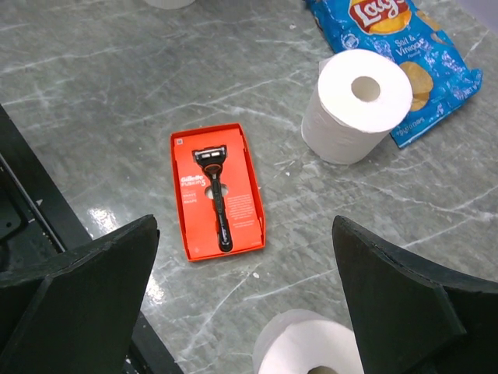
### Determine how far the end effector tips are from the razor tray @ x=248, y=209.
24.5 cm.

